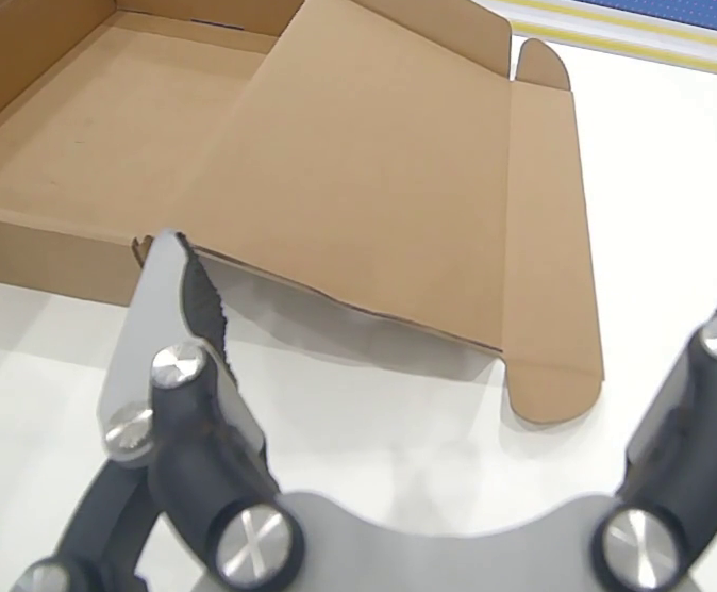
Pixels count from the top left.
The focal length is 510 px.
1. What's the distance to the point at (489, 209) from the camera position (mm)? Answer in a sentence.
The point at (489, 209) lies at roughly 362 mm from the camera.
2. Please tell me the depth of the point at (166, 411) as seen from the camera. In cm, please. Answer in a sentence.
The point at (166, 411) lies at roughly 8.6 cm from the camera.
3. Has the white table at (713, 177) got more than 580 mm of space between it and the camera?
no
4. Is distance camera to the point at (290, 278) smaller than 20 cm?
no
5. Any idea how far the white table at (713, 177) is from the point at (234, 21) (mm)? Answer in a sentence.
The distance of the white table at (713, 177) from the point at (234, 21) is about 484 mm.
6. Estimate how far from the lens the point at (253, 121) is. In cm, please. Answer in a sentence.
From where the picture was taken, the point at (253, 121) is about 33.0 cm away.
